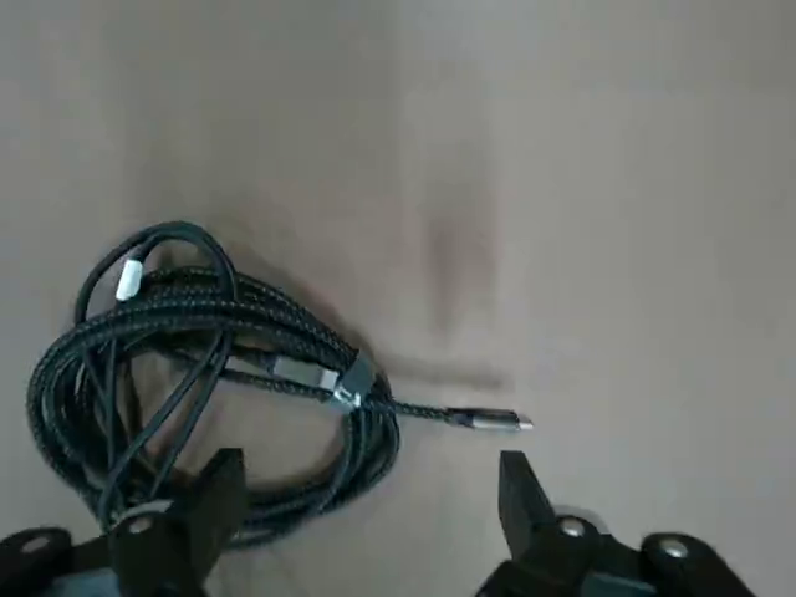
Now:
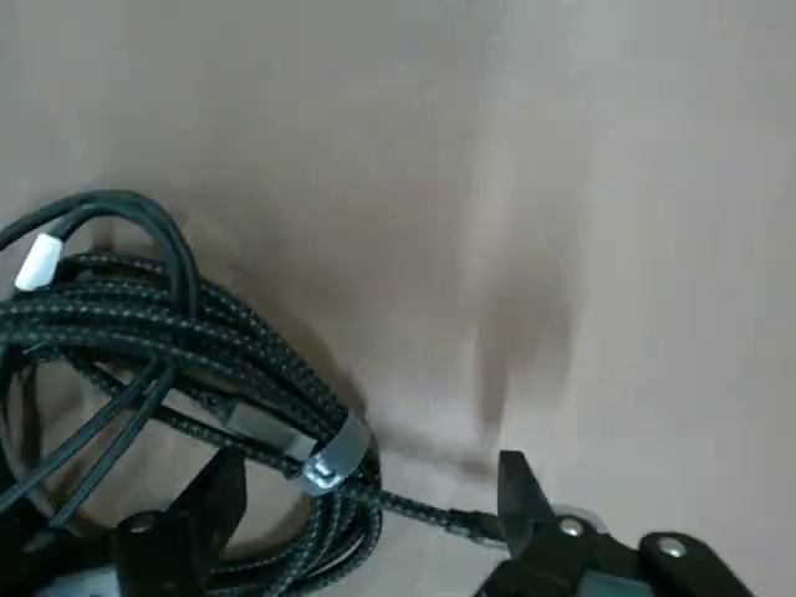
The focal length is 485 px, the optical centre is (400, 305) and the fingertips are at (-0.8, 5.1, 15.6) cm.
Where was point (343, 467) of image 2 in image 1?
[361, 388]
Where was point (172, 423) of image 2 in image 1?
[235, 379]
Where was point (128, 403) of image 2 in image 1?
[201, 372]
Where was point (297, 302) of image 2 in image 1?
[306, 276]
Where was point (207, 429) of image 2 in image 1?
[260, 379]
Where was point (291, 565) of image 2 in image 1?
[336, 473]
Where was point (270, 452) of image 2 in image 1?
[307, 386]
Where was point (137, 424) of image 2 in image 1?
[209, 388]
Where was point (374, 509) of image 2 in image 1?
[390, 418]
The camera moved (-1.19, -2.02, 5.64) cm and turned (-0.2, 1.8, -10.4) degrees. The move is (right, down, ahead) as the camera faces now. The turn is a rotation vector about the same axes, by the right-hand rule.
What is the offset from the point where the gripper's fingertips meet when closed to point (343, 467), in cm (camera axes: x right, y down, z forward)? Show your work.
In image 1: (361, 388)
Lens distortion: small
Corrected for the turn = (361, 388) rotated by (0.2, -1.8, 10.4) degrees = (331, 377)
Parallax in y = 377 - 467 = -90 px
Pixels from centre = 377 - 305 = 72 px
Depth = (focal length * move down - pixels from centre * move ahead) / parallax = (485 * (-2.02) - 72 * 5.64) / (-90) = (-979.7 - 406.08) / (-90) = -1385.78 / (-90) = 15.4 cm
Right of the camera = (x - centre x) * depth / focal length = (343 - 400) * 15.4 / 485 = -1.8 cm
Down from the camera = (y - centre y) * depth / focal length = (467 - 305) * 15.4 / 485 = 5.1 cm
From the fingertips = (right, down, depth) - fingertips = (-1.8, 5.1, 15.4) - (-0.8, 5.1, 15.6) = (-1.0, 0.0, -0.2) cm
If I closed now, would that point be between the fingertips? yes
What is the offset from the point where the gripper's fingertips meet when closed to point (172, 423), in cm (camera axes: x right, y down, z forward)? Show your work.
In image 1: (235, 379)
Lens distortion: small
Corrected for the turn = (235, 379) rotated by (0.2, -1.8, 10.4) degrees = (207, 345)
Parallax in y = 345 - 423 = -78 px
Pixels from centre = 345 - 305 = 40 px
Depth = (focal length * move down - pixels from centre * move ahead) / parallax = (485 * (-2.02) - 40 * 5.64) / (-78) = (-979.7 - 225.6) / (-78) = -1205.3 / (-78) = 15.5 cm
Right of the camera = (x - centre x) * depth / focal length = (172 - 400) * 15.5 / 485 = -7.3 cm
Down from the camera = (y - centre y) * depth / focal length = (423 - 305) * 15.5 / 485 = 3.8 cm
From the fingertips = (right, down, depth) - fingertips = (-7.3, 3.8, 15.5) - (-0.8, 5.1, 15.6) = (-6.5, -1.3, -0.1) cm
If I closed now, would that point be between the fingertips? no
